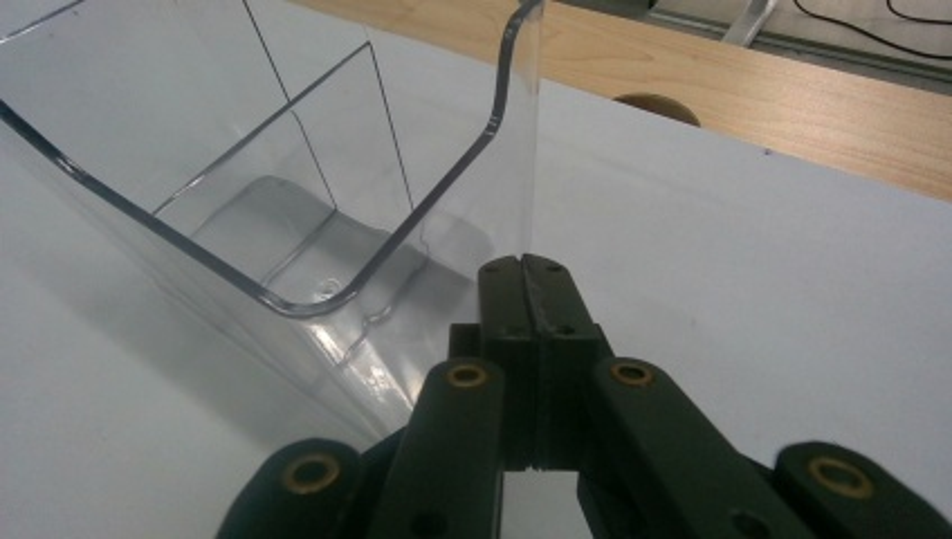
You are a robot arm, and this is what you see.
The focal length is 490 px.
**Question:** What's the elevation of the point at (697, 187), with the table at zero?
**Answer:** Relative to the table, the height of the point at (697, 187) is 0 cm.

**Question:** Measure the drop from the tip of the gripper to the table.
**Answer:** To bring its tips level with the table, the hand must descend 4 cm.

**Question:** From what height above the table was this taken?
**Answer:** The camera is 14 cm above the table.

